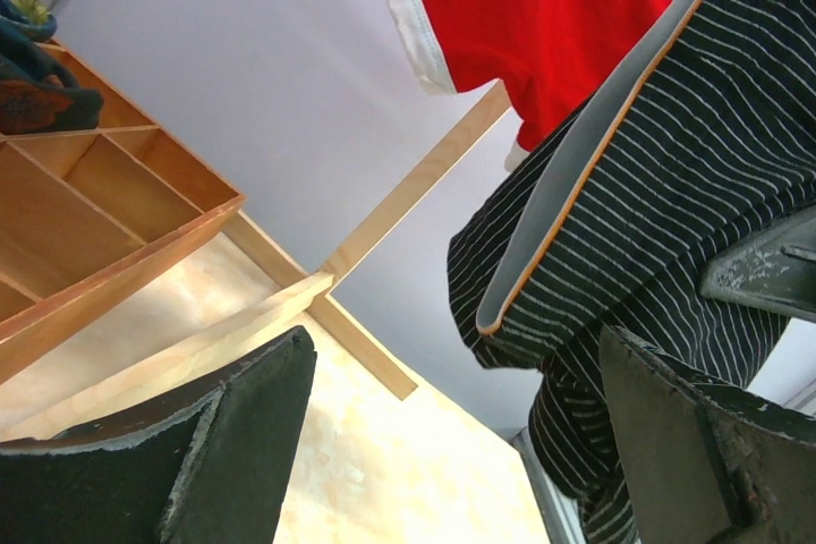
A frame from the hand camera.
How far is the cloth near [776, 93] beyond where the jaws currently end, along the gripper axis? Report lengths in cm.
Approx. 7.1 centimetres
left or right of the gripper, the wooden compartment tray near [45, 271]?
Left
how far sideways is the cloth near [776, 93] from the tool tip
Report lengths in cm.
Right 10.9 centimetres
How far in front of the tool tip does the wooden compartment tray near [45, 271] sit along the gripper's axis, ignoring sideways offset? Report lengths in cm.
Approx. 8.8 centimetres
